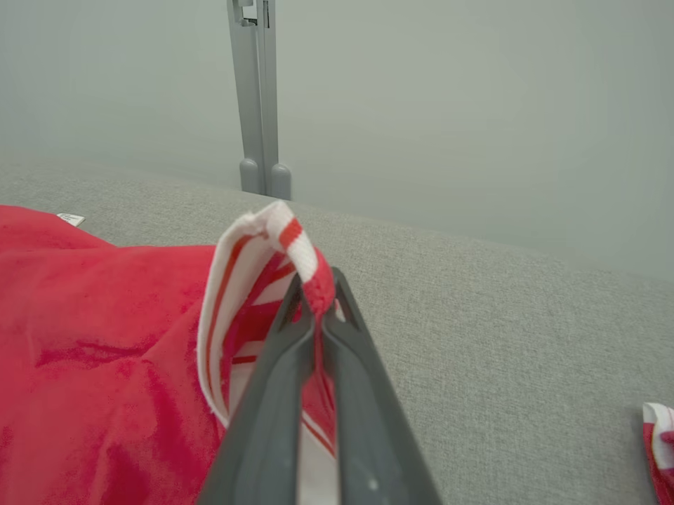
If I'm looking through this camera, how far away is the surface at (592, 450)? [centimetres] 21.2cm.
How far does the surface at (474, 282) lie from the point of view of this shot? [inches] 12.2in.
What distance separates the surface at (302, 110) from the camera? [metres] 0.579m.
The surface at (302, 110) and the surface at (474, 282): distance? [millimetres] 419mm.
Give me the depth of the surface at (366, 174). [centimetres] 62.9cm.
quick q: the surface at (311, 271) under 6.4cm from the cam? No.
